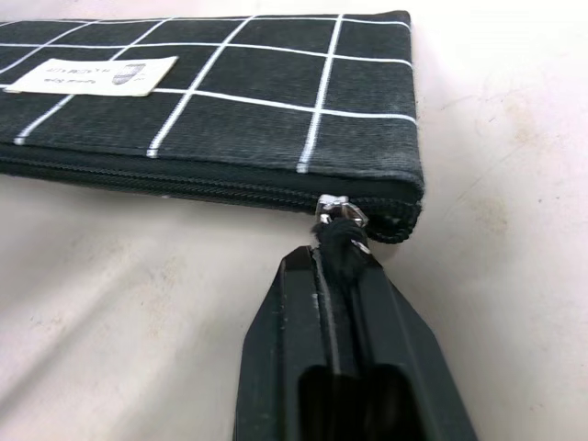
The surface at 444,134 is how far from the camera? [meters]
about 0.139 meters
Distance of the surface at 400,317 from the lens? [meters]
about 0.064 meters
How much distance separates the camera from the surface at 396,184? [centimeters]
about 8.7 centimeters
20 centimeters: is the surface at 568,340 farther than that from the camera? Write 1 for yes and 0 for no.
0
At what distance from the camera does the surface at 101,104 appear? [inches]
about 4.6 inches
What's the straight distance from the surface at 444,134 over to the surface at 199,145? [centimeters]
about 9.4 centimeters
